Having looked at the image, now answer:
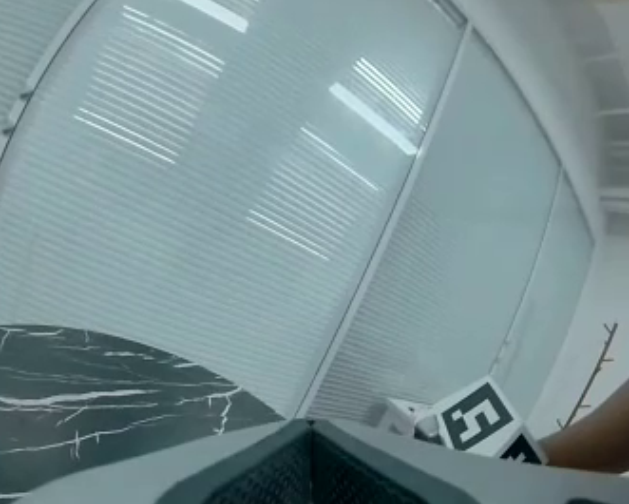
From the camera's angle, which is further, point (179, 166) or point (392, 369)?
point (392, 369)

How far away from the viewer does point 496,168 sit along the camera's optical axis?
3.770 feet

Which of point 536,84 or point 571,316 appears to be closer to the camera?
point 536,84

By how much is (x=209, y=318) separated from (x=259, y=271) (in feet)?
0.62

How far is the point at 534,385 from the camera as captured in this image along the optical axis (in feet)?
5.35

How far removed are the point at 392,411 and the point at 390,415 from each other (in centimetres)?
2.1

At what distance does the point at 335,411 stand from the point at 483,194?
1059 mm

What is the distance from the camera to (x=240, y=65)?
702mm

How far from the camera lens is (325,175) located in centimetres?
83.5

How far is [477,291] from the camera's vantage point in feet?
3.85

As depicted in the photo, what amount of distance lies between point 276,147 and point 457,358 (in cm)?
114.7

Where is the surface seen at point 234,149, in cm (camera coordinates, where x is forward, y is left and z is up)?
(72.4, 20.7, 27.2)

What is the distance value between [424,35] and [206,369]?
53.95 inches

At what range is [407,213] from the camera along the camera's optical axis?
96.1 centimetres

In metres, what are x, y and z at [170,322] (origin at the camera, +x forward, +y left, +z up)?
(0.693, 0.382, -0.182)

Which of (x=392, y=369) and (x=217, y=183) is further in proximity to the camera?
(x=392, y=369)

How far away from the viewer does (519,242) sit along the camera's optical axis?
4.209 feet

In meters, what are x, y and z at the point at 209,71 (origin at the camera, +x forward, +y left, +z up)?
(0.671, 0.268, 0.479)

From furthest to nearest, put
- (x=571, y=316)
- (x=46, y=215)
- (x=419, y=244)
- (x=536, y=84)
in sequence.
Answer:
(x=571, y=316), (x=536, y=84), (x=419, y=244), (x=46, y=215)

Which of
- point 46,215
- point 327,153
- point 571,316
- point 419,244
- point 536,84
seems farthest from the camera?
point 571,316

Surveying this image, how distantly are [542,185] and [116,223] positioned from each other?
1.89 m

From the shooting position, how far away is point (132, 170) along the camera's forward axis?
62.4cm

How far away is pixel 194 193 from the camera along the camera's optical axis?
69.5cm
